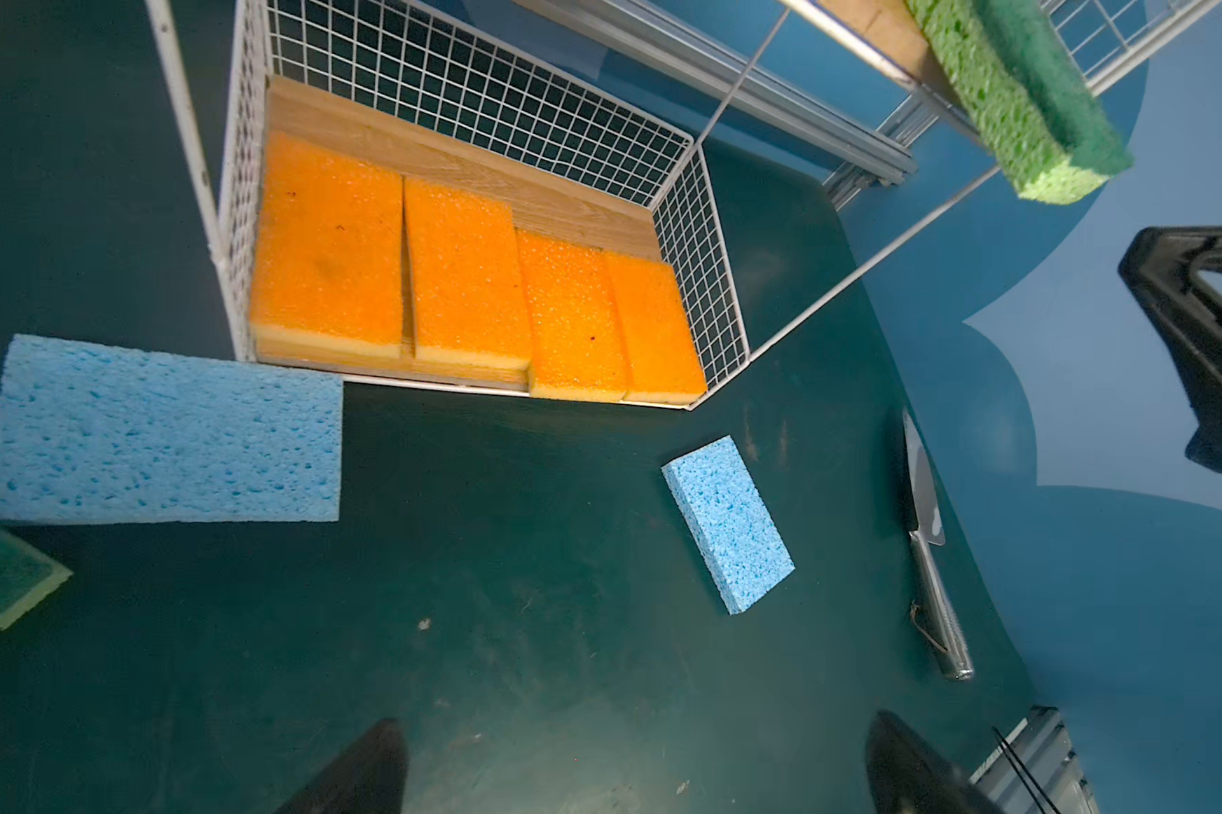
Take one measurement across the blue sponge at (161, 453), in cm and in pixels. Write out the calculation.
Real size ≈ 7.2 cm
Edges: (153, 521), (173, 355)
Size in the image = √((173 - 153)² + (521 - 355)²) = 167 px
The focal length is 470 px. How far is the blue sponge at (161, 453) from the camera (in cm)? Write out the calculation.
Depth = focal length · real size / size in the image = 470 · 7.2 / 167 = 20.3 cm
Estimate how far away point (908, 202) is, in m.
0.623
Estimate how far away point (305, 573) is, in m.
0.231
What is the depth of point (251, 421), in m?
0.226
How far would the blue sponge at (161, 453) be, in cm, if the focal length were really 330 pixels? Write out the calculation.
Depth = focal length · real size / size in the image = 330 · 7.2 / 167 = 14.2 cm
